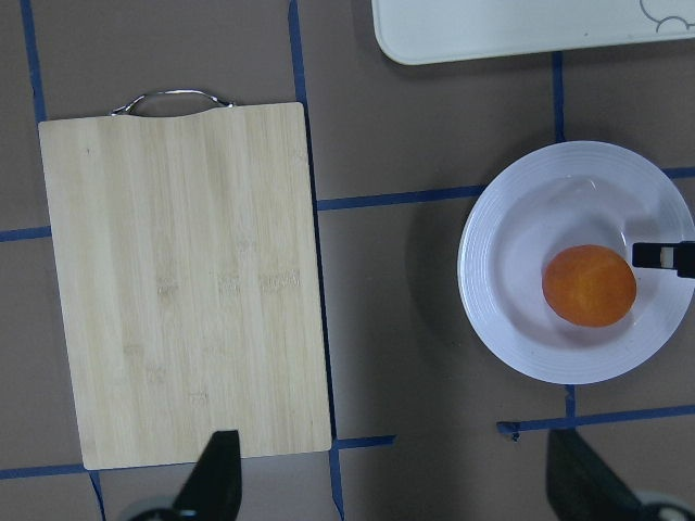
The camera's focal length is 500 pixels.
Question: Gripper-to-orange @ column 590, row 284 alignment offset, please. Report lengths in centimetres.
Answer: 18.6 to the right, 0.9 up

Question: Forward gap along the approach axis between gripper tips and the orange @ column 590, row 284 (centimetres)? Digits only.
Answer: 26.5

